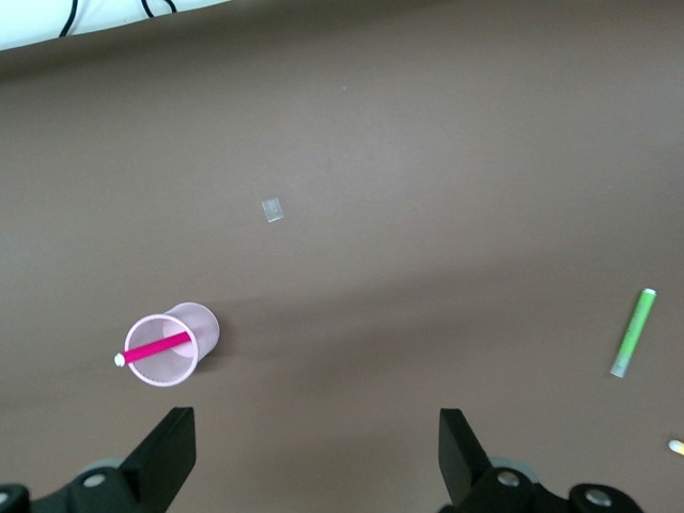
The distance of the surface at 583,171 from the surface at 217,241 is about 20.3 inches.
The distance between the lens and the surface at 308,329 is 23.4 inches.
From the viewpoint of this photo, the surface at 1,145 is 22.4 inches away.
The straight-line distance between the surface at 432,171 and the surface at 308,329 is 11.1 inches.
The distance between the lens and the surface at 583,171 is 22.2 inches.
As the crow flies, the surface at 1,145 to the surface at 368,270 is 21.2 inches.
